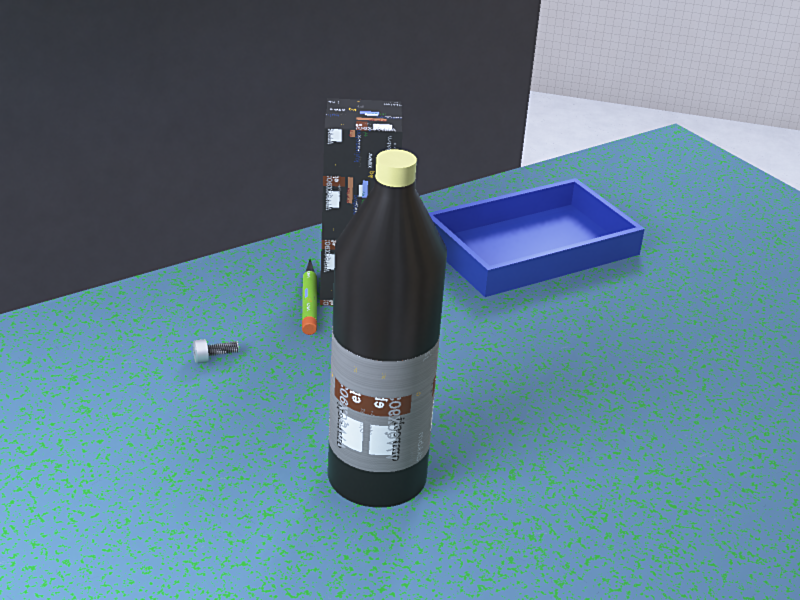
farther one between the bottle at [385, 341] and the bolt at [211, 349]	bolt
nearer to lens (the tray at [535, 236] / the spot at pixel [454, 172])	tray at [535, 236]
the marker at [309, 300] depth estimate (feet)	4.3
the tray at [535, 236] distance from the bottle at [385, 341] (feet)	1.7
